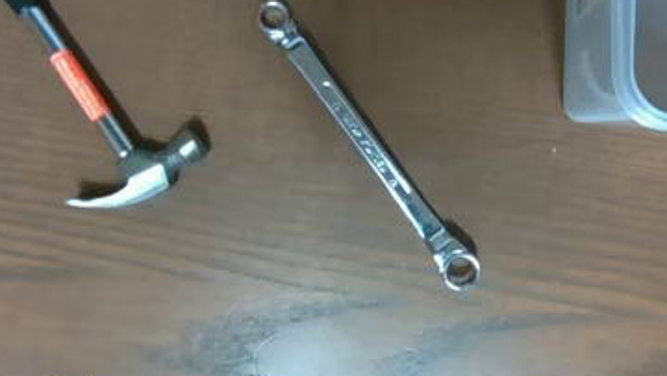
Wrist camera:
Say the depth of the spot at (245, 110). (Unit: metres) 0.298 m
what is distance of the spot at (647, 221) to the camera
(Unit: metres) 0.285 m
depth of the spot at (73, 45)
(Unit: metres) 0.303 m
